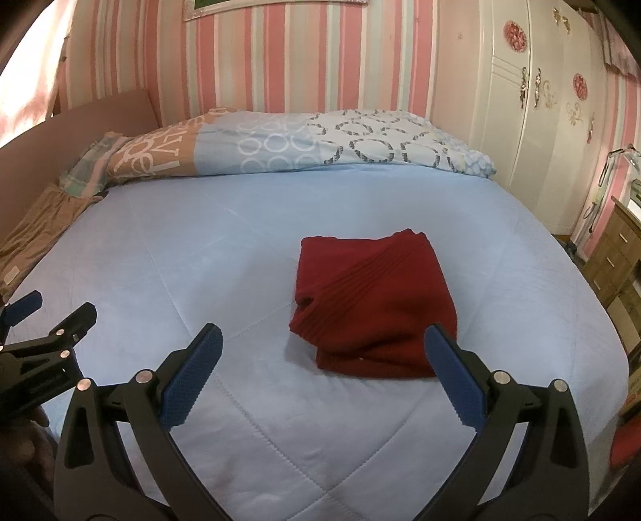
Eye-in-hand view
From where this photo was taken, how far away is the spot at (188, 136)? Give it in millimeters.
842

Given 380 mm, is the spot at (176, 227) nearer the camera than that? True or false?
False

Is the spot at (225, 363) more remote from the camera than the spot at (303, 59)? True or false?
False

Estimate the true distance between the spot at (438, 122) and the spot at (176, 227). Give it in millimeters.
1746

What's nearer the camera in this picture, the spot at (479, 344) or the spot at (438, 122)?
spot at (479, 344)

how far the spot at (410, 431) from the spot at (225, 363)
Give it in millimeters.
258

Find the distance between the spot at (479, 344) and the spot at (303, 59). Give it in millimeters.
1842

Give me the range from the camera to the spot at (410, 431). Give it in millimeters.
229

